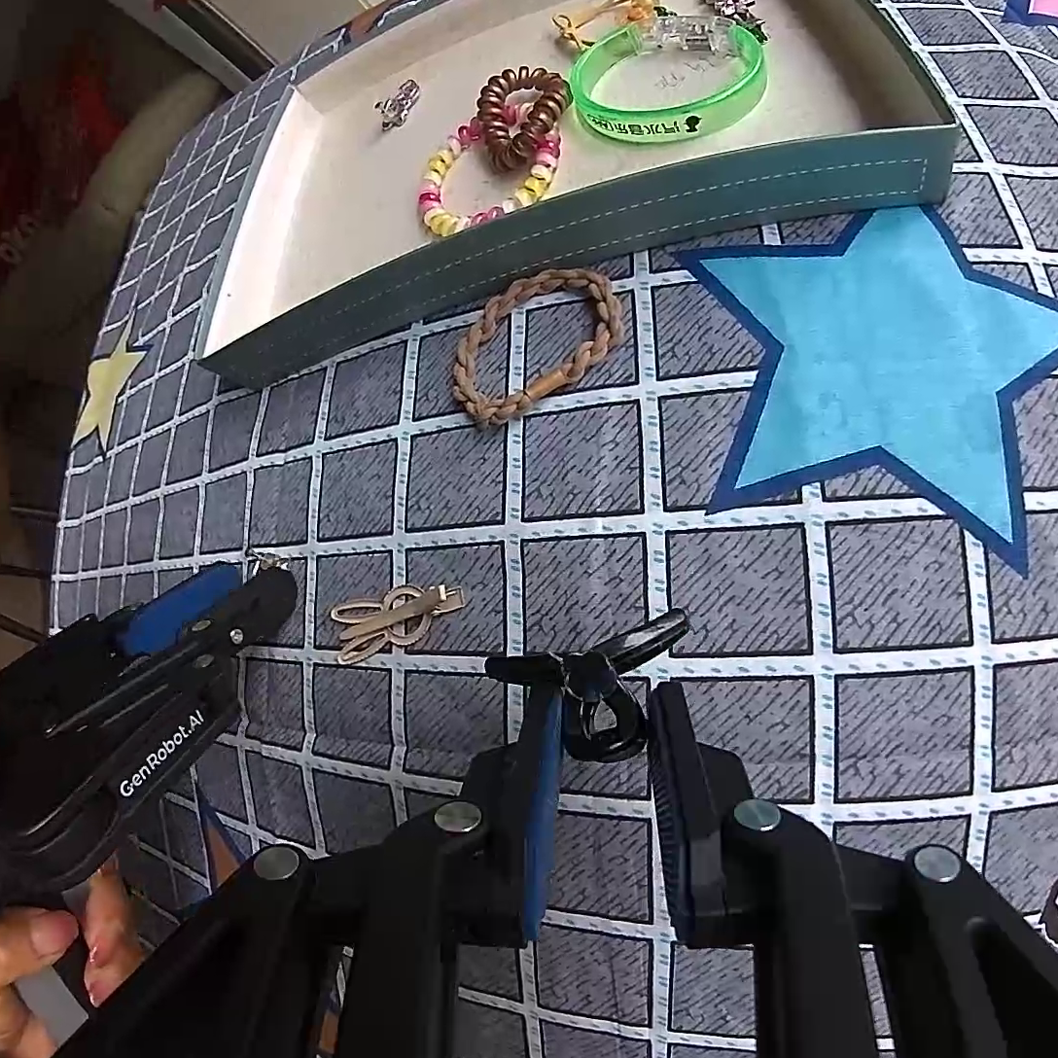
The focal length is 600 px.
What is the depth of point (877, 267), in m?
0.151
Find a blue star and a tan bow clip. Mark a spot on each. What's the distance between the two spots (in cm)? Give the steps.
Blue star: pixel (900, 356), depth ≈ 14.6 cm
Tan bow clip: pixel (376, 624), depth ≈ 18.7 cm
Difference across the image ≈ 17.6 cm
Depth difference = 18.7 − 14.6 = 4.1 cm
Total distance = √(difference across the image² + depth difference²) = √(17.6² + 4.1²) = 18.1 cm
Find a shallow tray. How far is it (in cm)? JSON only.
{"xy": [334, 260], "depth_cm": 22.5}
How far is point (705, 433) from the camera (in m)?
0.161
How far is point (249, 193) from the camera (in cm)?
22.5
